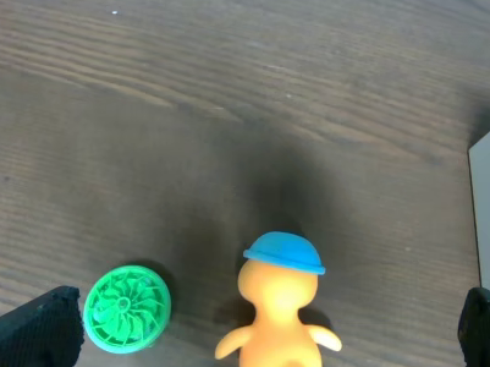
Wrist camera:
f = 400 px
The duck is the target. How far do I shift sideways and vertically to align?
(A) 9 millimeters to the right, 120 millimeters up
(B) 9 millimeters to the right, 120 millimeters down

(B) 9 millimeters to the right, 120 millimeters down

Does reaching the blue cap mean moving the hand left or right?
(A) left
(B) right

(B) right

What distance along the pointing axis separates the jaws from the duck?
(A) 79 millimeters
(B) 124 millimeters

(A) 79 millimeters

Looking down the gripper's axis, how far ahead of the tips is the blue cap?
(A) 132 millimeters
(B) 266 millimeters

(A) 132 millimeters

